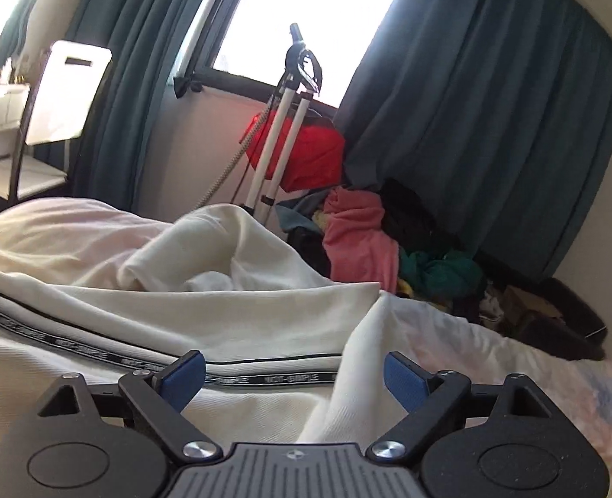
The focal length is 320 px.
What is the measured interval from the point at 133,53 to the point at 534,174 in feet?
6.827

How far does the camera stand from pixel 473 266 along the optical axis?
3.344 ft

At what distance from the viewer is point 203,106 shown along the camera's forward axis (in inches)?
54.94

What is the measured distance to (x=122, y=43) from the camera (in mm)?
1174

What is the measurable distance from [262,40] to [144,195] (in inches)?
39.50

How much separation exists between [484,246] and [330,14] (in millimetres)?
1391

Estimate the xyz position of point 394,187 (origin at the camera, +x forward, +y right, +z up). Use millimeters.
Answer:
(1349, 380, 267)

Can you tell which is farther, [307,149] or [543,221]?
[543,221]

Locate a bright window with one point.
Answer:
(264, 27)

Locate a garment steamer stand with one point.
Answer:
[288,123]

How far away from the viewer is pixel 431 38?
3.757 feet

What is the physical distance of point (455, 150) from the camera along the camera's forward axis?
134.4 cm

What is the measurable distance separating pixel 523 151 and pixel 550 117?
0.303 meters

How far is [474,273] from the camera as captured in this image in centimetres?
101.4

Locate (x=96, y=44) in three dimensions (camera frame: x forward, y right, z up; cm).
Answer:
(114.5, -104.9, 108.2)

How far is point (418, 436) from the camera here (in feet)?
0.202

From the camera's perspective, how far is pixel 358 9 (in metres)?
1.215

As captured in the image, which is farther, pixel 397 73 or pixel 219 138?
pixel 219 138

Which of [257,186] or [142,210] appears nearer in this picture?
[257,186]
